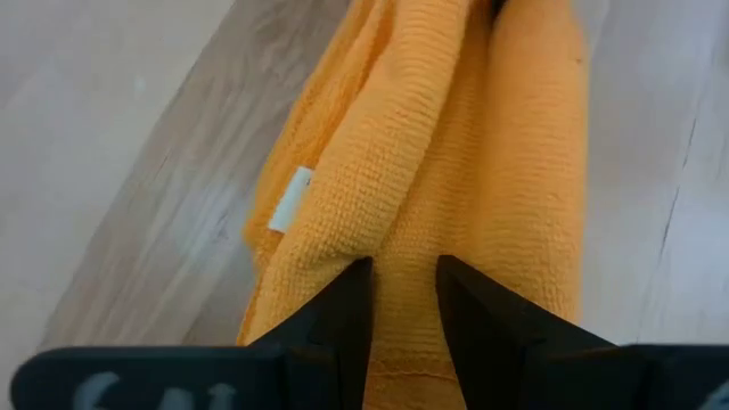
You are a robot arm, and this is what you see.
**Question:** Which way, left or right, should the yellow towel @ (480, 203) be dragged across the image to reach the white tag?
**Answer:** left

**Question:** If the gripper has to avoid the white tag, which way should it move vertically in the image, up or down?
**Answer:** down

